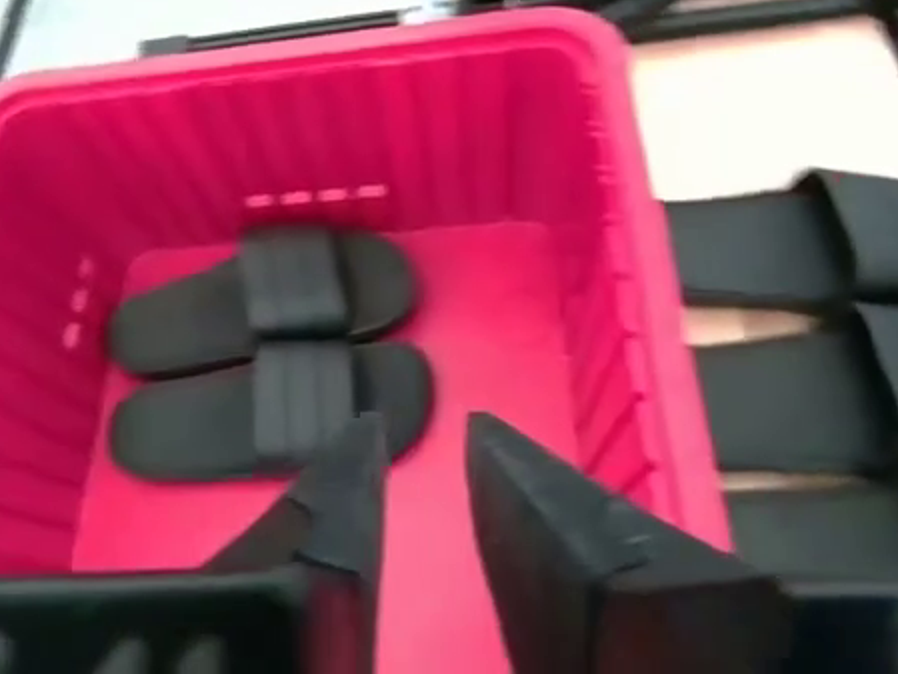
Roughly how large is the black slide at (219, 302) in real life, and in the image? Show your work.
True span ≈ 26.4 cm
Endpoints: (110, 323), (410, 266)
Span in pixels = √((410 − 110)² + (323 − 266)²) = 305 px
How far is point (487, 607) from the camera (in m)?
0.444
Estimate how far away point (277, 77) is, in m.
0.429
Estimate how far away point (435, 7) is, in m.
0.641
